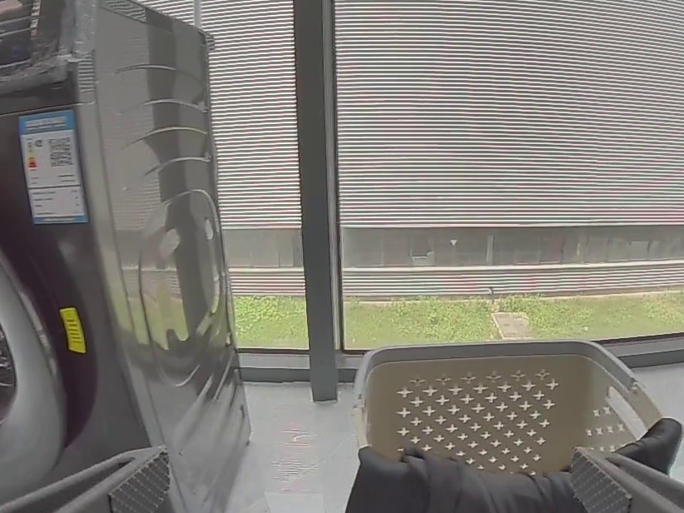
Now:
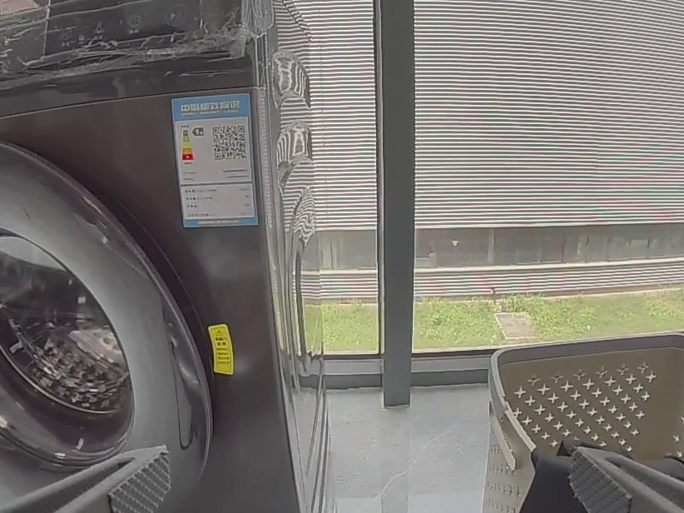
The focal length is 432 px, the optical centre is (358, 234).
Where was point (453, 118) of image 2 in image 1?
[380, 116]
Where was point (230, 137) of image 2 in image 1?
[61, 148]
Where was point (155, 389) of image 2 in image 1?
[27, 363]
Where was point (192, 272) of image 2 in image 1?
[52, 263]
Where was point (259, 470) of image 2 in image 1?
[122, 444]
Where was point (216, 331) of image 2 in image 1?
[67, 314]
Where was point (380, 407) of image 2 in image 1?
[309, 401]
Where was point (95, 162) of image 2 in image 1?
out of view
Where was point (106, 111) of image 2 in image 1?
out of view
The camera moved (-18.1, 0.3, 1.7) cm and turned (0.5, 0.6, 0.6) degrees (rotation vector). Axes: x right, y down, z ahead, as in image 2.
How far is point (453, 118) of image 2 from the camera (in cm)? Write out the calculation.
Same point in image 1: (380, 116)
Lens distortion: small
With the camera's turn undone = (380, 116) rotated by (-0.5, -0.6, -0.6) degrees = (374, 120)
Shift in x = 374 - 453 = -79 px
Pixels from centre = 374 - 358 = 16 px
Depth = (focal length * move right - pixels from centre * move ahead) / shift = (432 * (-18.1) - 16 * 1.7) / (-79) = (-7819.2 - 27.2) / (-79) = -7846.4 / (-79) = 99.3 cm
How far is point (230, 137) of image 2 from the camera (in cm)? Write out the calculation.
Same point in image 1: (61, 148)
Lens distortion: too large to triangulate
Estimated depth ~ 33.6 cm
